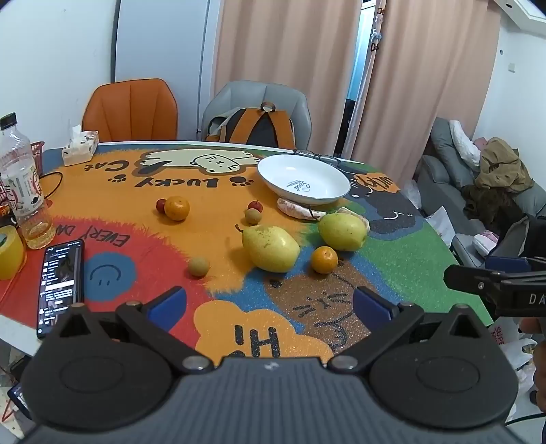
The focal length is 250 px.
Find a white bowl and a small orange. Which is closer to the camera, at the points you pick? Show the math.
White bowl: pixel (302, 179), depth ≈ 58.7 cm
Small orange: pixel (323, 258), depth ≈ 34.9 cm
Comparison: 34.9 < 58.7
Answer: small orange
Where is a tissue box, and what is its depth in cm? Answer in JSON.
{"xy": [80, 150], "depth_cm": 51.5}
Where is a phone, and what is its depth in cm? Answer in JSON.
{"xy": [61, 282], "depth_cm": 24.8}
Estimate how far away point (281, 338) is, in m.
0.273
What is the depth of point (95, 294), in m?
0.266
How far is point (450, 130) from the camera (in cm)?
179.0
